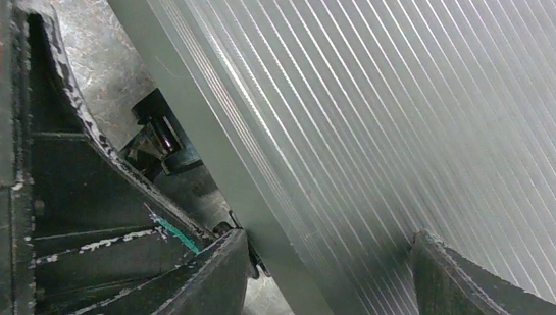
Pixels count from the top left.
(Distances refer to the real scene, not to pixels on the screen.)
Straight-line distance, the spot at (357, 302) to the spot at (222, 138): 70 mm.
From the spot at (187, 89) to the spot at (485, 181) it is 107 mm.
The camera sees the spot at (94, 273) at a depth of 165 mm.
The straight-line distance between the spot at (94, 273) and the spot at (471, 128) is 145 mm.
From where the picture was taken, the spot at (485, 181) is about 149 mm away.
